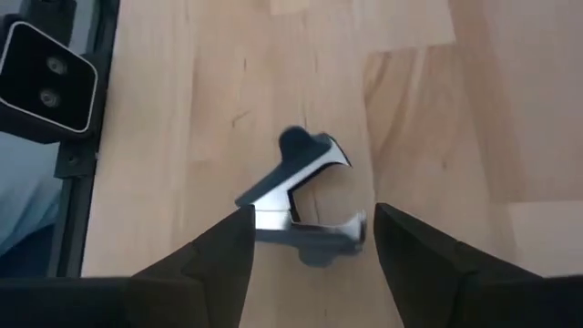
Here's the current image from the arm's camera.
Query: Is the camera more than 0.1 meters away from the spot at 336,191?
Options: Yes | No
Result: Yes
Query: Check which of the spot at 341,70 and the spot at 471,243 is farther from the camera.
Options: the spot at 471,243 | the spot at 341,70
Result: the spot at 341,70
Query: Depth of the spot at 311,304 minus depth of the spot at 218,313?
Options: 0.06 meters | 0.03 meters | 0.01 meters | 0.02 meters
Result: 0.06 meters
Query: distance from camera to the spot at 211,61?
Options: 0.06 meters | 0.17 meters | 0.10 meters
Result: 0.17 meters
Query: Report the depth value at the spot at 271,41.
Options: 0.08 meters | 0.16 meters | 0.63 meters | 0.32 meters
Result: 0.16 meters
